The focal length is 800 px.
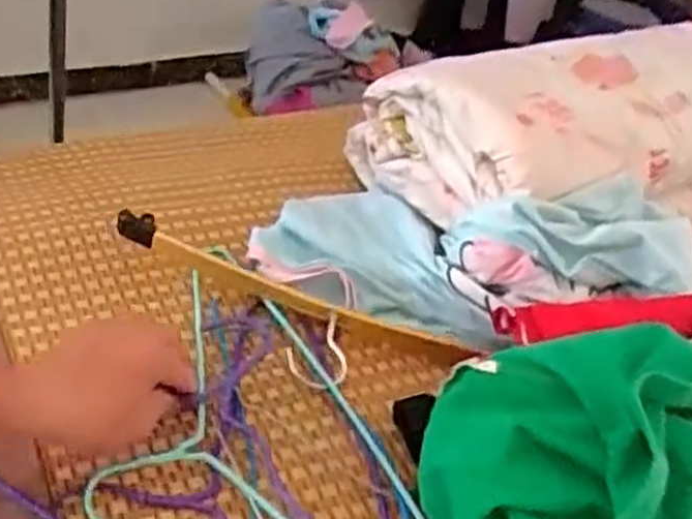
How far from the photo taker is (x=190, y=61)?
1.881 meters

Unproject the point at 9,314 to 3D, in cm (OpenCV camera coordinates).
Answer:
(-27.2, 4.6, 62.2)

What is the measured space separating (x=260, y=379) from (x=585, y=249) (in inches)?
11.02

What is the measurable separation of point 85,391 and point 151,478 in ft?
0.346

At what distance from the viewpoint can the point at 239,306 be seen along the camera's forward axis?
0.690 m

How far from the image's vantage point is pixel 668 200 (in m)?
0.774

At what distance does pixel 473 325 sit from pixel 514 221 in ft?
0.334

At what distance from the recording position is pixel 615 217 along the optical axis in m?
0.700

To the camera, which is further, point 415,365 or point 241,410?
point 415,365

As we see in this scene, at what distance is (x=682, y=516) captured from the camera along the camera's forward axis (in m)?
0.478

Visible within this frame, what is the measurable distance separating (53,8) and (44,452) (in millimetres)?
1564

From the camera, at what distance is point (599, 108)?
28.31 inches

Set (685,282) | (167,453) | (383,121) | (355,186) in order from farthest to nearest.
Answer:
(355,186) > (383,121) > (685,282) > (167,453)

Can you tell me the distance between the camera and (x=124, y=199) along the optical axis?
30.35 inches

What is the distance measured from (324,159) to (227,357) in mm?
321

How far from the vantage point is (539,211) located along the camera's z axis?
0.659 metres

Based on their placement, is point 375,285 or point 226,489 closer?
point 226,489

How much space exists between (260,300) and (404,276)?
0.433 feet

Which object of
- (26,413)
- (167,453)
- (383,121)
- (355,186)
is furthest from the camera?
(355,186)

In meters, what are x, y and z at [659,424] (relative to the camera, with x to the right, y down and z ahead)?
(0.173, 0.092, 0.493)

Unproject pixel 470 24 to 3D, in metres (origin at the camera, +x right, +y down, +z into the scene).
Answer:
(0.307, -0.596, 2.088)

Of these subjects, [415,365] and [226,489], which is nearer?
[226,489]

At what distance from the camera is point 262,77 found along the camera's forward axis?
178.9 centimetres
